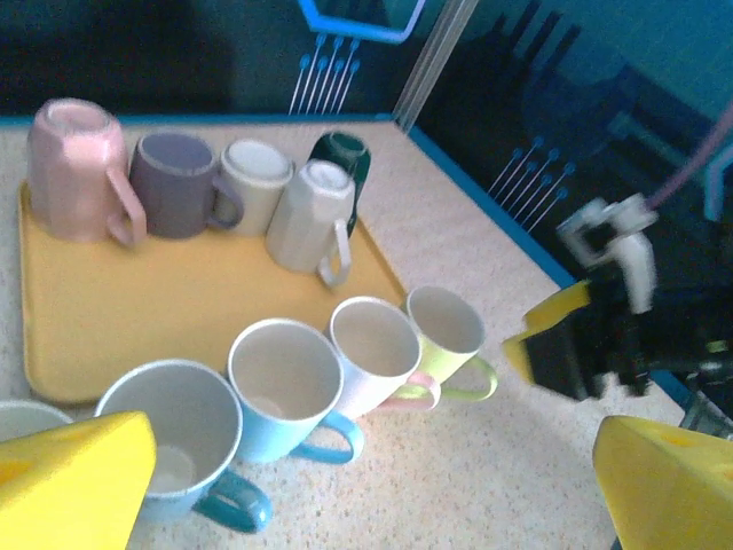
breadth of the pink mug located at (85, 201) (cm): 8.2
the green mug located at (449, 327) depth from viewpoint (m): 0.455
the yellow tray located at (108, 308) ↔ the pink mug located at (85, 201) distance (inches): 3.9
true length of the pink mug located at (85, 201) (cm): 12.8
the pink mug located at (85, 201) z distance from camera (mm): 400
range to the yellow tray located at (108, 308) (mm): 395
